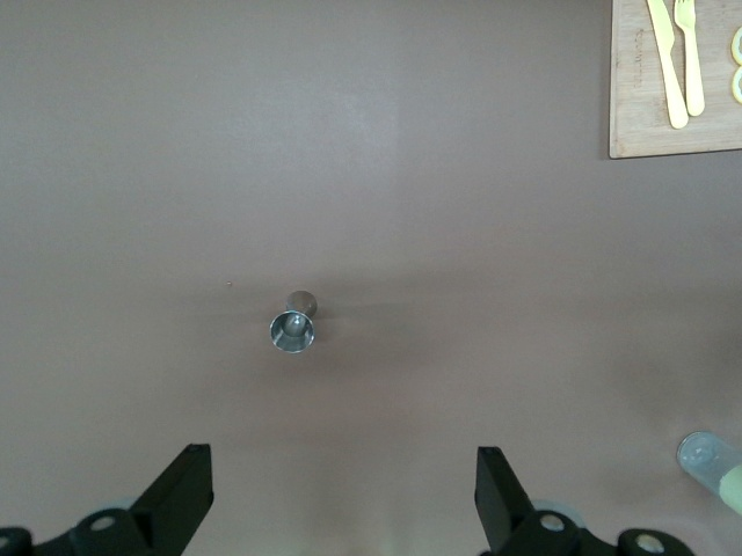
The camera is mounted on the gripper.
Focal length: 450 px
- jaw tip to the jigger seen at (292, 329) distance: 0.390 m
